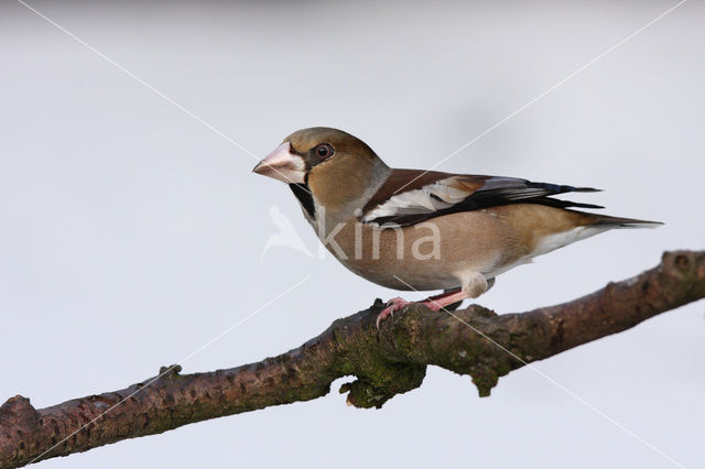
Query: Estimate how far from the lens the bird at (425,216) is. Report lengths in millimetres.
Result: 493
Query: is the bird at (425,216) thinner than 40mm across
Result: No.
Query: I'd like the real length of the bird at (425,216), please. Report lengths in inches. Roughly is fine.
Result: 6
